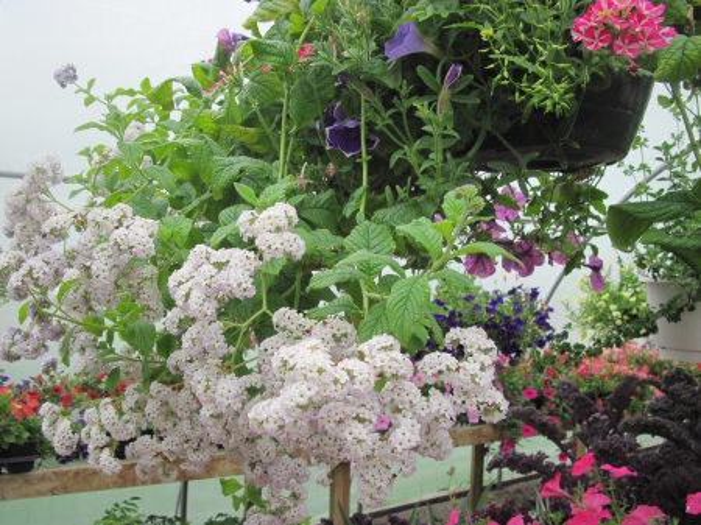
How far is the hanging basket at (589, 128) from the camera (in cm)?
81.7
